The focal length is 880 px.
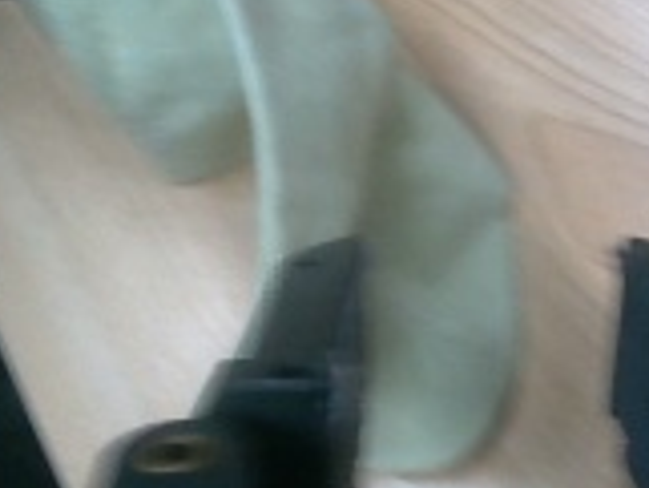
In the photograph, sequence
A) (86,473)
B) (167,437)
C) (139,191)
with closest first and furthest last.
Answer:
(167,437), (86,473), (139,191)

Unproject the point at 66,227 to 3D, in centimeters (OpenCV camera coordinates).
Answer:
(-6.3, -0.4, 22.5)

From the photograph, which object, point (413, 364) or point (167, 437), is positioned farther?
point (413, 364)

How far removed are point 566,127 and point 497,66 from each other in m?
0.023

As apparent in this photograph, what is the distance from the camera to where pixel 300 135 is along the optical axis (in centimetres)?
15.2

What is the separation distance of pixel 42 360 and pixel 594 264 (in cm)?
12.9

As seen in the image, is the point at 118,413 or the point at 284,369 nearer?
the point at 284,369

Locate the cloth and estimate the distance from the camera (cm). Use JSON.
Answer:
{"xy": [296, 94], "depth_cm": 15.5}

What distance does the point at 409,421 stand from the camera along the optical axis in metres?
0.157

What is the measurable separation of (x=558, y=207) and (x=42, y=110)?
150 millimetres

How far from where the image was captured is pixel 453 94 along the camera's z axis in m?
0.188

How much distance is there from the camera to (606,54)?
17.4 centimetres

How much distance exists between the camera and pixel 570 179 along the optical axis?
0.547ft

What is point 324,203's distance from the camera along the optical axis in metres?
0.154

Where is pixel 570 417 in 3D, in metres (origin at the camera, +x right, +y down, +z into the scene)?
(0.043, 0.030, 0.148)

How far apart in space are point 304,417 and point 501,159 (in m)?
0.115

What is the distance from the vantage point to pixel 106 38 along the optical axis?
0.617ft

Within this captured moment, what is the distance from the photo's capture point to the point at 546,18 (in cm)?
18.5
